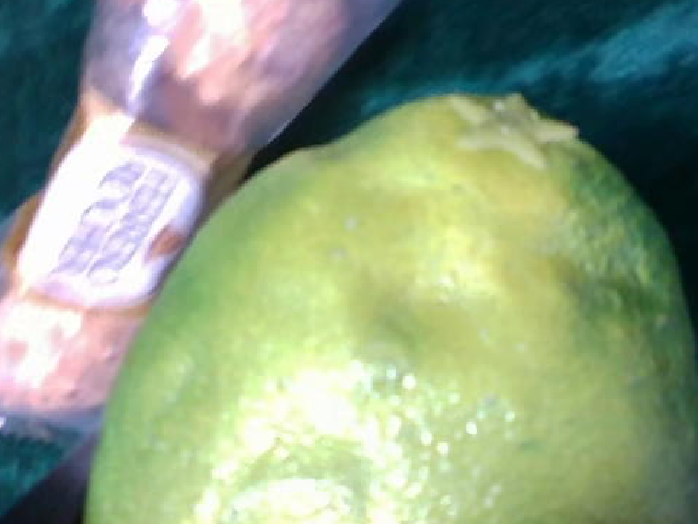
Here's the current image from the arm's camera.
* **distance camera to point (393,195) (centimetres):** 7.5
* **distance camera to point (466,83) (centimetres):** 17.9
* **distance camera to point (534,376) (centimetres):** 6.9
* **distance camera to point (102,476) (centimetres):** 8.0
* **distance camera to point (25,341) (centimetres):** 17.5
